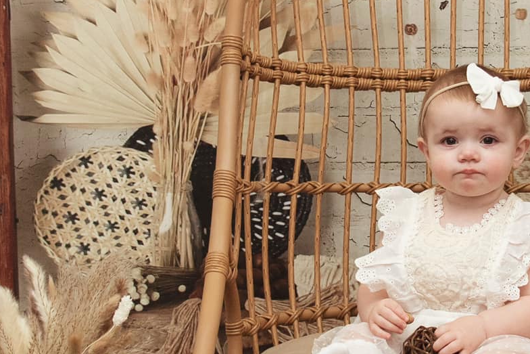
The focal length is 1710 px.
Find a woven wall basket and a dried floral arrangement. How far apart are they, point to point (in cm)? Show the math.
Woven wall basket: at (97, 206), depth ≈ 271.0 cm
Dried floral arrangement: at (163, 42), depth ≈ 268.0 cm
Offset in the image plane ≈ 27.9 cm
Depth offset = 271.0 − 268.0 = 3.0 cm
Total distance = √(offset in the image plane² + depth offset²) = √(27.9² + 3.0²) = 28.1 cm
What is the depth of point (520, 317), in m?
2.349
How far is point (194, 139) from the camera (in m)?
2.699
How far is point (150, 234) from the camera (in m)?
2.728
